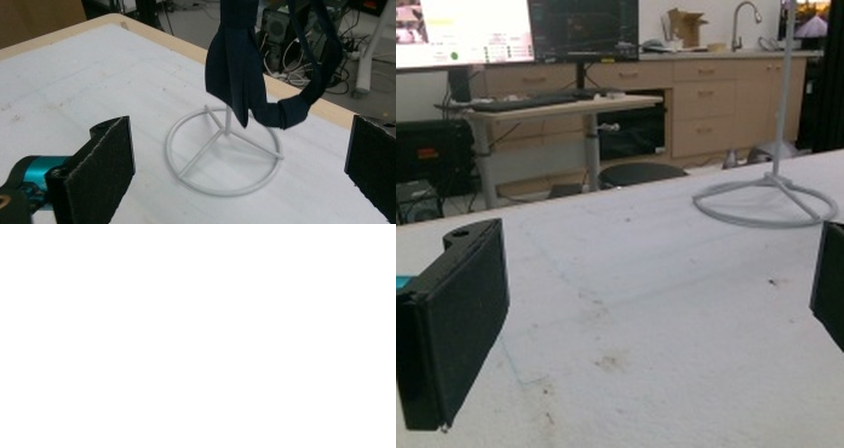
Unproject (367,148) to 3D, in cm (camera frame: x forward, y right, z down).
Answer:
(8.7, 5.9, 1.3)

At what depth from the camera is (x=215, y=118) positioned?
0.340m

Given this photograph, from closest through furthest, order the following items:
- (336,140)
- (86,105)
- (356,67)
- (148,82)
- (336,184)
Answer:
1. (336,184)
2. (336,140)
3. (86,105)
4. (148,82)
5. (356,67)

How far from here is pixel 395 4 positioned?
4.380 ft

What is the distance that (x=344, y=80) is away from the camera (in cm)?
156.7

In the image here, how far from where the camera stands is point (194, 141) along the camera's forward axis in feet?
1.056

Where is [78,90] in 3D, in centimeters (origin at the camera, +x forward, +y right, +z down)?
(40.7, -18.0, -3.3)

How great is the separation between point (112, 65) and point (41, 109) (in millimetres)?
133

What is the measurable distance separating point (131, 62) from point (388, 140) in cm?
43.8

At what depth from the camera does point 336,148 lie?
0.305 meters

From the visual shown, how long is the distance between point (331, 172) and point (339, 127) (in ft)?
0.258

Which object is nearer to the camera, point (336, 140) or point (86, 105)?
point (336, 140)

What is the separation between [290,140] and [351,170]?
0.745ft

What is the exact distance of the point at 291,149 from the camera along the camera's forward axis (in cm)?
30.6

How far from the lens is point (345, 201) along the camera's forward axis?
0.829 ft

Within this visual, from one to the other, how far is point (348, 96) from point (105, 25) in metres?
1.368

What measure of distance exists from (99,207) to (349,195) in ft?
0.870

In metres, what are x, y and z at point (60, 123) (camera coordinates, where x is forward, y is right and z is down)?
(0.351, -0.177, 0.016)

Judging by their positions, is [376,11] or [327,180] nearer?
[327,180]

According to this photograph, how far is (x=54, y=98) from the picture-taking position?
15.47 inches

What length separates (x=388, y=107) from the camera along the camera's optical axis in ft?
4.499

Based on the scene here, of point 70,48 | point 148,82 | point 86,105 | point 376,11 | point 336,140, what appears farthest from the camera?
point 376,11

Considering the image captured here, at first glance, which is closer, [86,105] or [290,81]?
[86,105]
